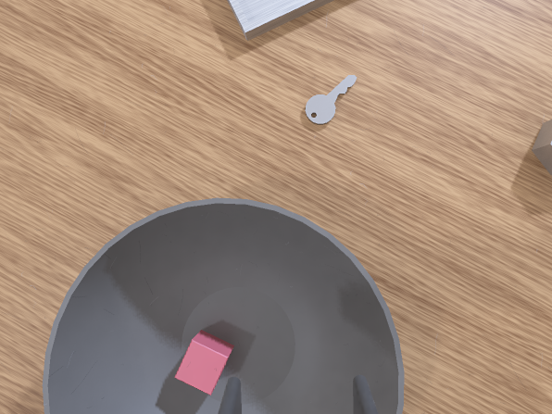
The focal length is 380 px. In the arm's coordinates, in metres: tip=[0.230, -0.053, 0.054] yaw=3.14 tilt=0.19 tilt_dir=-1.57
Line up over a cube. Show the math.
Cube: pixel (204, 361)
Where the gripper would land: (295, 330)
Error right in the picture ≈ -0.058 m
Error up in the picture ≈ -0.011 m
Picture right, in the arm's axes = (cos(yaw), sin(yaw)) = (cos(3.14), sin(3.14)) = (-1.000, 0.002)
Picture up, in the arm's axes = (-sin(yaw), cos(yaw)) = (-0.002, -1.000)
Move = error right * picture right + error up * picture up = -0.058 * (-1.000, 0.002) + (-0.011) * (-0.002, -1.000) = (0.058, 0.011) m
Goal = tip + move = (0.230, -0.053) + (0.058, 0.011) = (0.288, -0.042) m
Distance to move = sqrt(0.058^2 + 0.011^2) = 0.059 m
Lined up before the move (within 0.02 m)? 0.059 >= 0.02, so no
